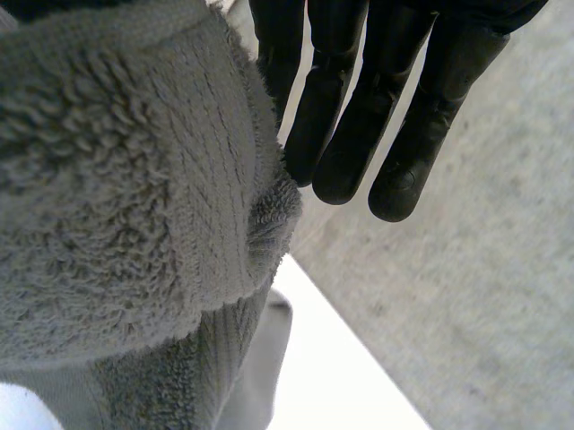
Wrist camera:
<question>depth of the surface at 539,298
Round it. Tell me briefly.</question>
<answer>It's roughly 55 centimetres from the lens.</answer>
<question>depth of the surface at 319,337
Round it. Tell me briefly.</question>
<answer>It's roughly 61 centimetres from the lens.</answer>
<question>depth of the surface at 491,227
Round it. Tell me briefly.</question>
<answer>It's roughly 59 centimetres from the lens.</answer>
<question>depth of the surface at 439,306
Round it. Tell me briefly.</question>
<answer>It's roughly 63 centimetres from the lens.</answer>
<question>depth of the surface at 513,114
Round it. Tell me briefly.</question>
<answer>It's roughly 58 centimetres from the lens.</answer>
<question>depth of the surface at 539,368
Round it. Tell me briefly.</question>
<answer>It's roughly 55 centimetres from the lens.</answer>
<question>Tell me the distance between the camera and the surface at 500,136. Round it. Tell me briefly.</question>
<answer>Close to 59 centimetres.</answer>
